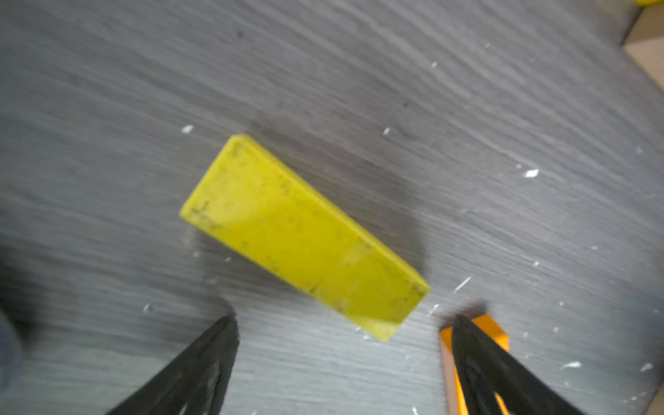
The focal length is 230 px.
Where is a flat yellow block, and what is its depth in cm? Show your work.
Pixel: (302, 237)
Edges: (284, 280), (335, 205)
Apparent span = sqrt((335 - 284)**2 + (280 - 205)**2) = 91 px
Physical span ~ 2.9 cm
Depth = focal length * physical span / apparent span = 230 * 2.9 / 91 = 7.3 cm
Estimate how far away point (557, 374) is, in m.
0.145
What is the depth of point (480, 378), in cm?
8.0
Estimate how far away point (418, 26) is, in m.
0.078
